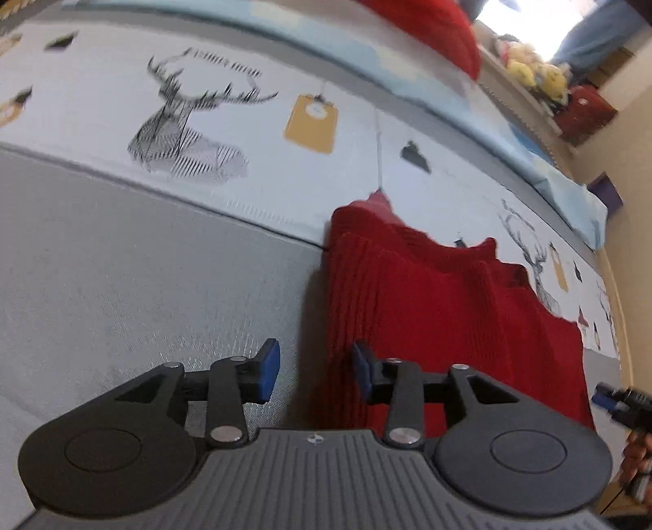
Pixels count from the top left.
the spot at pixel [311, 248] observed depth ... 276 mm
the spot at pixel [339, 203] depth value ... 314 mm
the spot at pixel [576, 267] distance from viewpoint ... 624 mm
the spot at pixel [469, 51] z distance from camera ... 536 mm
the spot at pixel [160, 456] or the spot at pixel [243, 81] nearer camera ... the spot at pixel [160, 456]
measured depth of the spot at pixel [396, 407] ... 72 mm
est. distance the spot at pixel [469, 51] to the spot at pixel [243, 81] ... 593 mm
